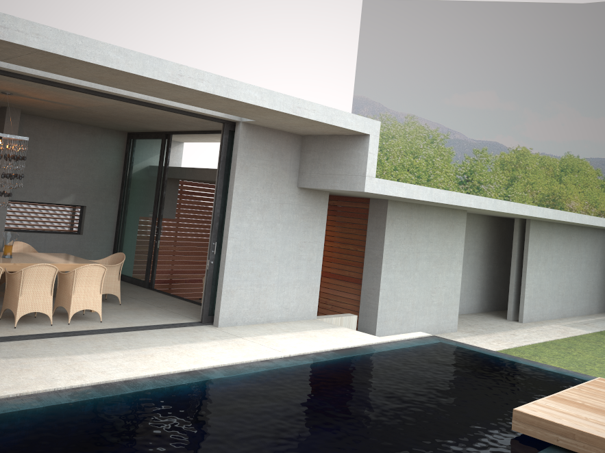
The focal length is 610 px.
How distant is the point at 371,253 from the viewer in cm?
1287

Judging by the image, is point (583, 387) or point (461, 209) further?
point (461, 209)

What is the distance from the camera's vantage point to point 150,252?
40.9 ft

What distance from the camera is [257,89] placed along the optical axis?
7.77 meters

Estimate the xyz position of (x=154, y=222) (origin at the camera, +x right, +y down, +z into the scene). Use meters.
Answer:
(-3.04, -0.08, 12.46)

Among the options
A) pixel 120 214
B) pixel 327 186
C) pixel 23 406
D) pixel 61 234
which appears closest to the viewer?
pixel 23 406

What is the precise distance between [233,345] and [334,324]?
2.79m

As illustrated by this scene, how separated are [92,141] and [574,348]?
474 inches

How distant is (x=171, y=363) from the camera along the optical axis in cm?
738

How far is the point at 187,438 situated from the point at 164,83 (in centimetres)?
382

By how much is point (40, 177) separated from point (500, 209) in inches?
378

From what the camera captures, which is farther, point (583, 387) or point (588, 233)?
point (588, 233)

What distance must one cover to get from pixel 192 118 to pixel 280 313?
3650 mm

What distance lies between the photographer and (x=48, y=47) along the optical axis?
5776mm

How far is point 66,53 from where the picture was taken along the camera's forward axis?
5.91 metres

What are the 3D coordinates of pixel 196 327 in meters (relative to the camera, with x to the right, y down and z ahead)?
(-1.63, 1.54, 9.51)

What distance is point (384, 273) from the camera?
41.8 feet

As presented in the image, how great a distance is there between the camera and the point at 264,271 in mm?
10266

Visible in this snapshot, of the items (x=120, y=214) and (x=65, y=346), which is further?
(x=120, y=214)

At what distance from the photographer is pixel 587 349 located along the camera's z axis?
14.9m

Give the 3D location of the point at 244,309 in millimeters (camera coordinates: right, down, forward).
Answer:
(-949, 1341, 10022)

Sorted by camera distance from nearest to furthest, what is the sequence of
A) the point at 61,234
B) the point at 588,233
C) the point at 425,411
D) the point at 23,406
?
1. the point at 23,406
2. the point at 425,411
3. the point at 61,234
4. the point at 588,233

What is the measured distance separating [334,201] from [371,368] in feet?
20.5
